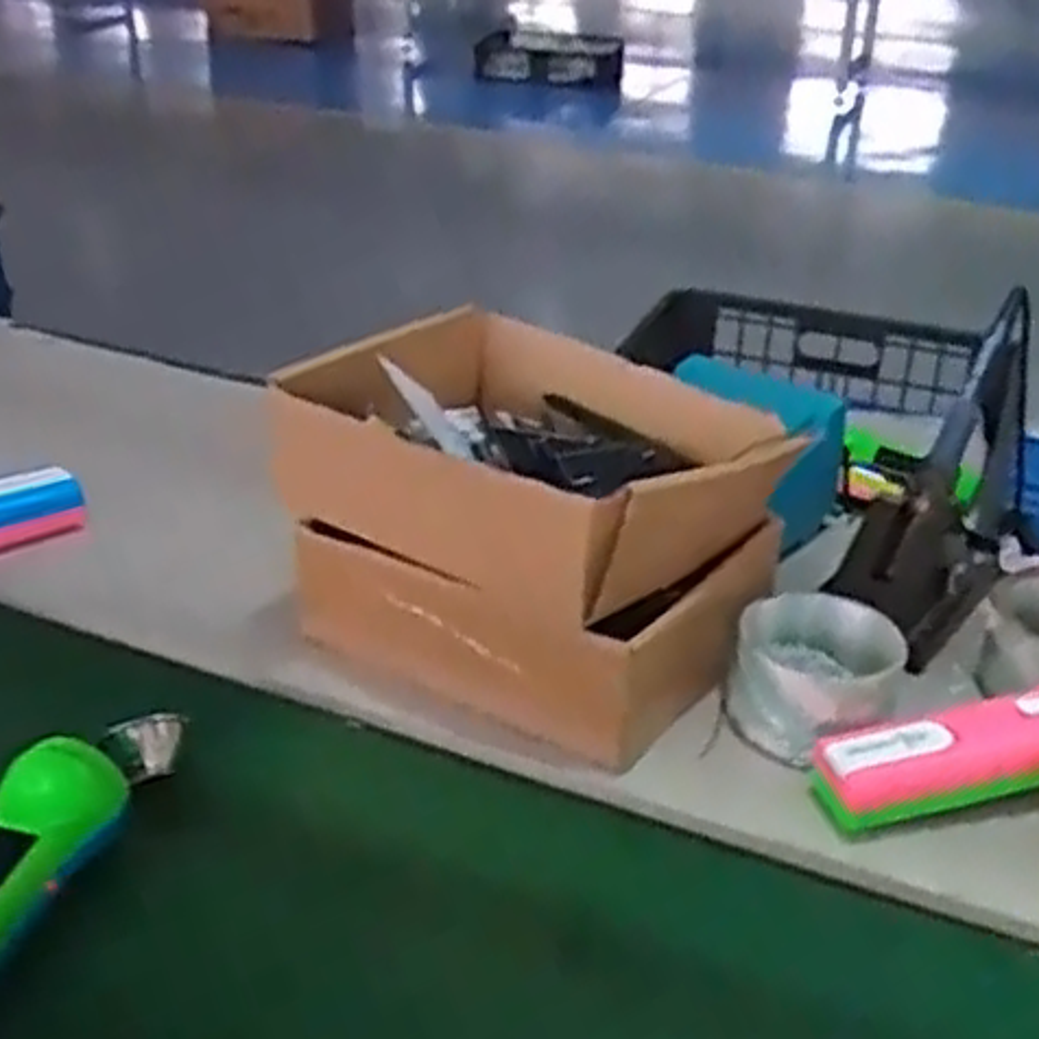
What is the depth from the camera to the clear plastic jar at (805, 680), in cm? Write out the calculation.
Edges: (725, 681), (901, 680)
Actual size across the view ~ 8.9 cm
Apparent size = sqrt((901 - 725)**2 + (681 - 680)**2) = 176 px
Focal length ~ 1350 px
Depth = focal length * actual size / apparent size = 1350 * 8.9 / 176 = 68.3 cm
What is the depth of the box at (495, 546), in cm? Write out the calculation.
Edges: (268, 385), (772, 584)
Actual size across the view ~ 29.3 cm
Apparent size = sqrt((772 - 268)**2 + (584 - 385)**2) = 542 px
Depth = focal length * actual size / apparent size = 1350 * 29.3 / 542 = 73.0 cm
